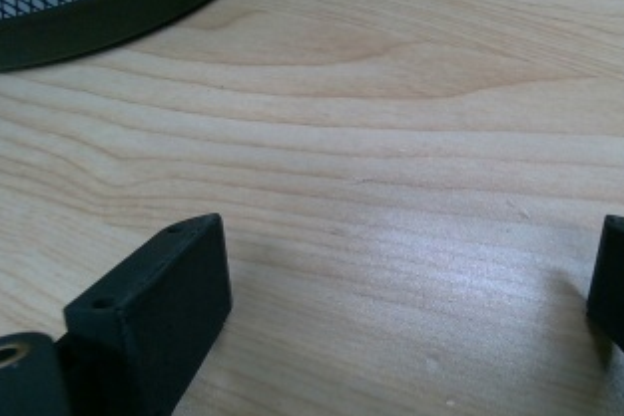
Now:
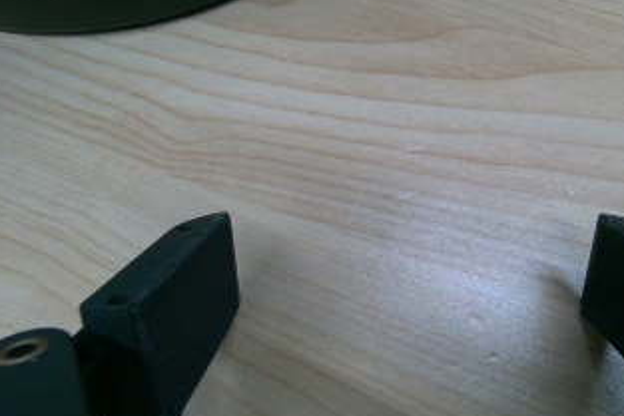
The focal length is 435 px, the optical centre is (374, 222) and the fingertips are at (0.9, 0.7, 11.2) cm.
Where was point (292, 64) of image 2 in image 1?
[232, 93]
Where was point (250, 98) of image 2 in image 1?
[188, 133]
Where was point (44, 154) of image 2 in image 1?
out of view
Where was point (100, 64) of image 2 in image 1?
[26, 104]
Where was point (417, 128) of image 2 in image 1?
[366, 155]
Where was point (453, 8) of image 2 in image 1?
[400, 23]
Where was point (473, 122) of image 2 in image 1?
[424, 145]
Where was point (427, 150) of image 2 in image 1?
[377, 178]
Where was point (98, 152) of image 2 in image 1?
[25, 202]
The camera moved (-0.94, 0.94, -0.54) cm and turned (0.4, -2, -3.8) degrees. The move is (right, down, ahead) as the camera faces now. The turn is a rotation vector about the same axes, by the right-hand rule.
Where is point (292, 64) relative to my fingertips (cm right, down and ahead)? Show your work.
Same point in image 1: (232, 93)
Lens distortion: small
Corrected for the turn = (232, 93) rotated by (-0.4, 2, 3.8) degrees = (257, 89)
Disparity in x = 257 - 292 = -35 px
Pixels from centre = 257 - 374 = -117 px
Depth = (focal length * move right - pixels from centre * move ahead) / disparity = (435 * (-0.94) - (-117) * (-0.54)) / (-35) = (-408.9 - 63.18) / (-35) = -472.08 / (-35) = 13.5 cm
Right of the camera = (x - centre x) * depth / focal length = (292 - 374) * 13.5 / 435 = -2.5 cm
Down from the camera = (y - centre y) * depth / focal length = (64 - 222) * 13.5 / 435 = -4.9 cm
Offset = (right, down, depth) - fingertips = (-2.5, -4.9, 13.5) - (0.9, 0.7, 11.2) = (-3.4, -5.6, 2.3) cm
Would the fingertips close on that exact spot? no
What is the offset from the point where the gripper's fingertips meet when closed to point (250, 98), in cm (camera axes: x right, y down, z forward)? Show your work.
Same point in image 1: (188, 133)
Lens distortion: small
Corrected for the turn = (188, 133) rotated by (-0.4, 2, 3.8) degrees = (212, 126)
Disparity in x = 212 - 250 = -38 px
Pixels from centre = 212 - 374 = -162 px
Depth = (focal length * move right - pixels from centre * move ahead) / disparity = (435 * (-0.94) - (-162) * (-0.54)) / (-38) = (-408.9 - 87.48) / (-38) = -496.38 / (-38) = 13.1 cm
Right of the camera = (x - centre x) * depth / focal length = (250 - 374) * 13.1 / 435 = -3.7 cm
Down from the camera = (y - centre y) * depth / focal length = (98 - 222) * 13.1 / 435 = -3.7 cm
Offset = (right, down, depth) - fingertips = (-3.7, -3.7, 13.1) - (0.9, 0.7, 11.2) = (-4.6, -4.4, 1.9) cm
Would the fingertips close on that exact spot? no
